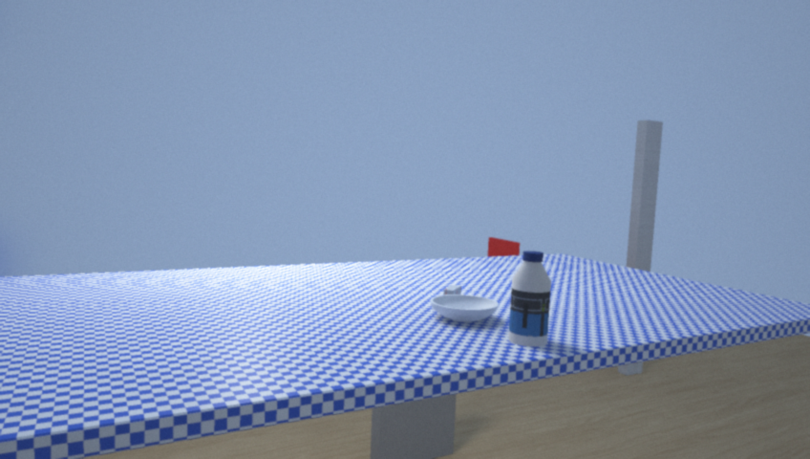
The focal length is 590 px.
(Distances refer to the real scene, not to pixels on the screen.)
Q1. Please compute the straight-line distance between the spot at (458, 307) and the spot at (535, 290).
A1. 0.224 m

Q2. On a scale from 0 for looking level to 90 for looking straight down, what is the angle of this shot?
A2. 6 degrees

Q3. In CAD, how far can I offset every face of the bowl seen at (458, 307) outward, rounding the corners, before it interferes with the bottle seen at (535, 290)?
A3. 0.062 m

